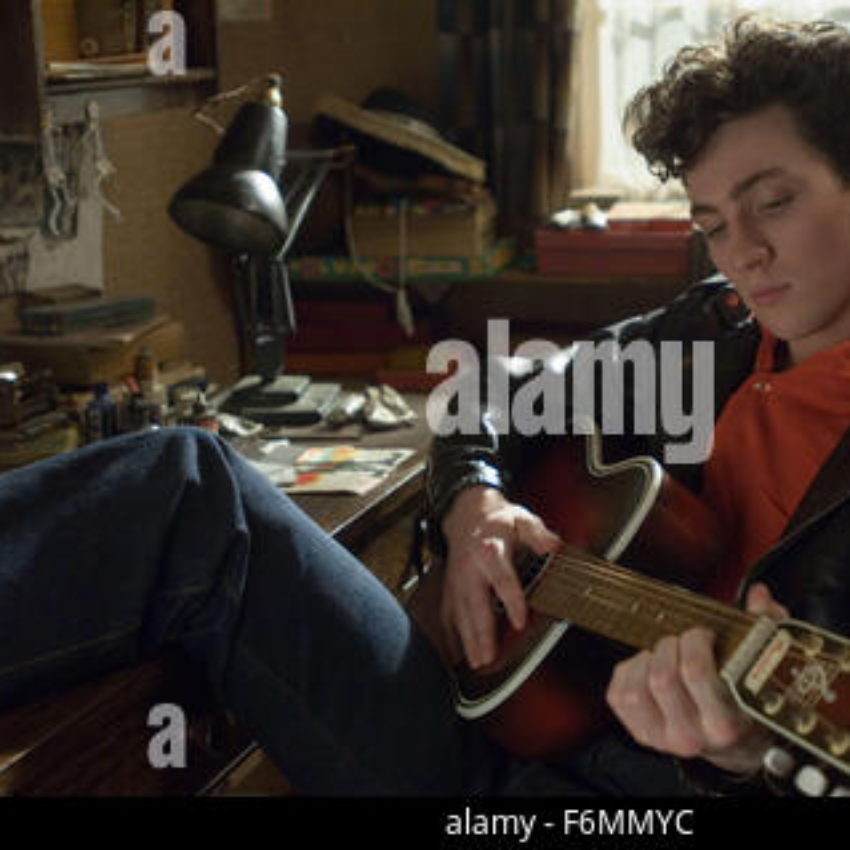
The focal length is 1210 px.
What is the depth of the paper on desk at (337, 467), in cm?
172.9
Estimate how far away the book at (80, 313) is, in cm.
191.4
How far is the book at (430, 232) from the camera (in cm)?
270.1
